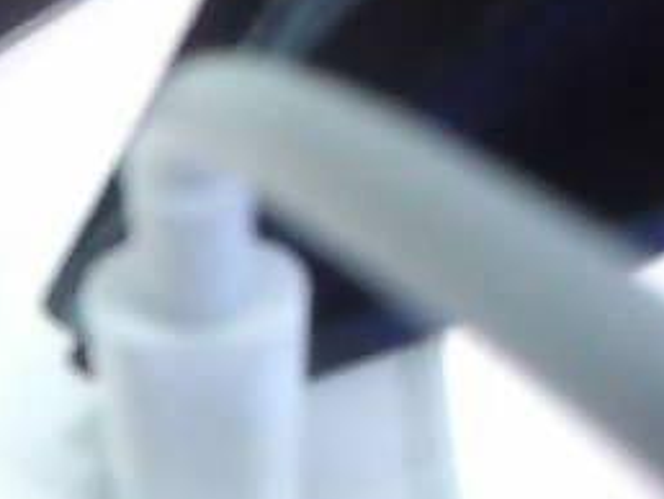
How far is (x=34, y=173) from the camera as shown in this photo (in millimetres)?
228

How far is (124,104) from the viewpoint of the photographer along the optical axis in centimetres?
24.6

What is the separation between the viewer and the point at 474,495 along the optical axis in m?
0.20

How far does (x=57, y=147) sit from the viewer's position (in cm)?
23.4

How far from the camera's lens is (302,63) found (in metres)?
0.07

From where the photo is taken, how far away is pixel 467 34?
0.216 feet

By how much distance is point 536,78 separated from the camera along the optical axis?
67 mm
